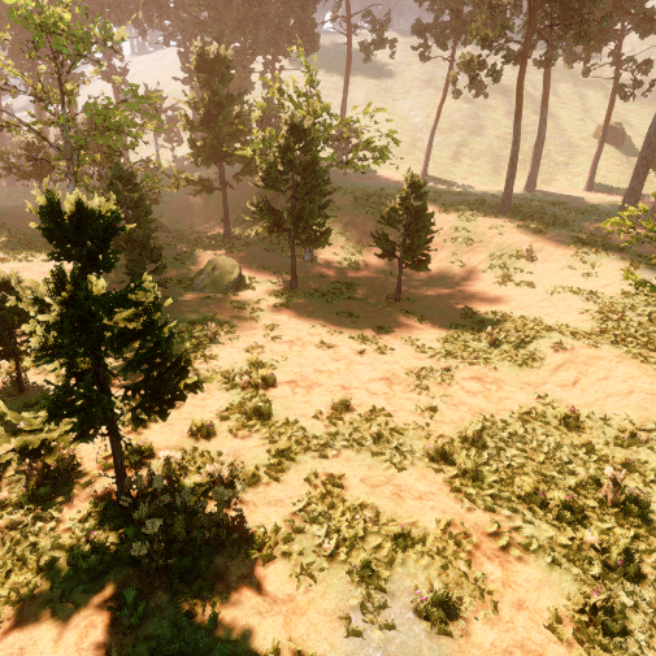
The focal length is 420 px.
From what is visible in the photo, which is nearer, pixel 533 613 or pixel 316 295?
pixel 533 613

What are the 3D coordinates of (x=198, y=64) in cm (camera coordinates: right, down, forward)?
(-922, -1874, 2762)

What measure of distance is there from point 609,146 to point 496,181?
21.9 m

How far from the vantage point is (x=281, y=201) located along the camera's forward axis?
112 ft

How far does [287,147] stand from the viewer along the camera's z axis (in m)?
18.9

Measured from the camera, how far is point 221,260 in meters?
22.6

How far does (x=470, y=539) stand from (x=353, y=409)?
4.56 metres

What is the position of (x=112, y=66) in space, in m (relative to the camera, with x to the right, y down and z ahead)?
(-24.82, -30.09, 44.37)

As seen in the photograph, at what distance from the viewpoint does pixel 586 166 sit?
4952 cm

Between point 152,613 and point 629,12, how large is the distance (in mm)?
49246

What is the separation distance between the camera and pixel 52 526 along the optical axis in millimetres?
7882

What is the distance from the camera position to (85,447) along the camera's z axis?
10046 millimetres

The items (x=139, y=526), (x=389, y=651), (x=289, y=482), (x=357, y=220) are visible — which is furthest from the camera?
(x=357, y=220)

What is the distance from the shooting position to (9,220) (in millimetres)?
30854

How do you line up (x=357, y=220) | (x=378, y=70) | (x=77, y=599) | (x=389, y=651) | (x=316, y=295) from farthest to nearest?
(x=378, y=70), (x=357, y=220), (x=316, y=295), (x=77, y=599), (x=389, y=651)

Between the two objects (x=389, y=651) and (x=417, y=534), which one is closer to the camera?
(x=389, y=651)

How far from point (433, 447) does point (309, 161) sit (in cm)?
1547

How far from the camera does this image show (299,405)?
476 inches

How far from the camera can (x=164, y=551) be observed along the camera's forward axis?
7383mm

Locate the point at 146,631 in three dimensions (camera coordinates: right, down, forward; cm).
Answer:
(-270, 444, 640)

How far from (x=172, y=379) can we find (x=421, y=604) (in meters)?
5.39

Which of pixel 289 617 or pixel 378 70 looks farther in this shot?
pixel 378 70

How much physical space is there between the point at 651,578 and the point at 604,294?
581 inches
